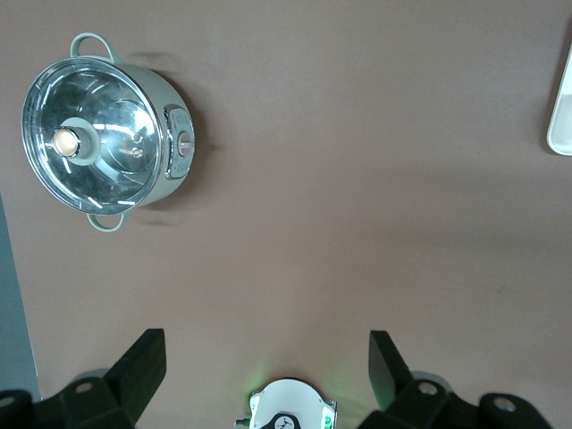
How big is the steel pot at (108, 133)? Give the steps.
Real size ≈ 26.4 cm
Edges: (50, 190), (160, 77)
Size in pixels = √((160 - 50)² + (190 - 77)²) = 158 px
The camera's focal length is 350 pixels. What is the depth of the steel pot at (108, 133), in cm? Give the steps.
Depth = focal length · real size / size in pixels = 350 · 26.4 / 158 = 58.5 cm
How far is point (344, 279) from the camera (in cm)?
67.8
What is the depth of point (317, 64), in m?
0.58
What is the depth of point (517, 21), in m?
0.52
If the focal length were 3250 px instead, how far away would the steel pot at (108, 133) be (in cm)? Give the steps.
Depth = focal length · real size / size in pixels = 3250 · 26.4 / 158 = 543.0 cm
